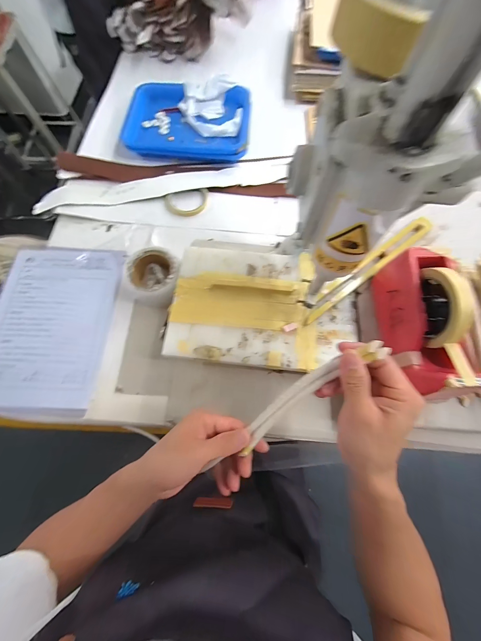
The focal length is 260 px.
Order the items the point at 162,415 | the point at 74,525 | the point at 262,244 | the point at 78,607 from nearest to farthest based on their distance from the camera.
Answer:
the point at 78,607 → the point at 74,525 → the point at 162,415 → the point at 262,244

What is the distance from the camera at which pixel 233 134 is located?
1.931ft

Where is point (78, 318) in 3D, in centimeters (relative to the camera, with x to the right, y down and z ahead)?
(-29.2, -0.3, 46.6)

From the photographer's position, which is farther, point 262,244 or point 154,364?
point 262,244

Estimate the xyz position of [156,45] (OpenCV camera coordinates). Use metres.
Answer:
(-0.223, -0.734, 0.692)

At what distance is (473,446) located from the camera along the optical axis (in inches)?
17.86

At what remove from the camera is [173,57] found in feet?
2.324

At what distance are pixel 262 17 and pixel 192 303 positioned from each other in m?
0.850

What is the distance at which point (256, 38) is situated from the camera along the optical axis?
712 millimetres

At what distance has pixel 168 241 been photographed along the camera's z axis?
1.731 ft

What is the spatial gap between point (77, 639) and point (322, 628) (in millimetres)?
210

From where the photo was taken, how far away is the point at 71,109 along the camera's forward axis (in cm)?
138.6

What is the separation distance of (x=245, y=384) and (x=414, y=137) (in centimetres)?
35.8

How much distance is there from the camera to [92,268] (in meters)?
0.509

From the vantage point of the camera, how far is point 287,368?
0.388m

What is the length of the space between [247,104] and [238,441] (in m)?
0.707

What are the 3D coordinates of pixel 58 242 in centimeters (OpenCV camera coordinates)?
(-36.5, -15.6, 51.8)

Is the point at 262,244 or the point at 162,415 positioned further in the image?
the point at 262,244

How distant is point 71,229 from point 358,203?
1.809 ft

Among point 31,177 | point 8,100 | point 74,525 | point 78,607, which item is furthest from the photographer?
point 31,177

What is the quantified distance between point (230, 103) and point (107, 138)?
0.309 metres

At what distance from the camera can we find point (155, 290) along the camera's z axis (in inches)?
17.40

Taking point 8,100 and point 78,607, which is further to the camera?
point 8,100
